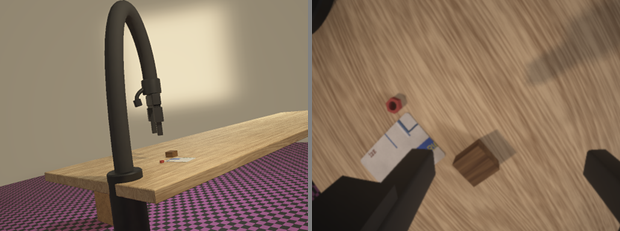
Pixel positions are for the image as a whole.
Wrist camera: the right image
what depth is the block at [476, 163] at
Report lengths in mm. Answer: 171
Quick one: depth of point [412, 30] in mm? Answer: 168
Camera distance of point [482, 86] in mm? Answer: 173
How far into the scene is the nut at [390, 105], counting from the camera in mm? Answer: 183
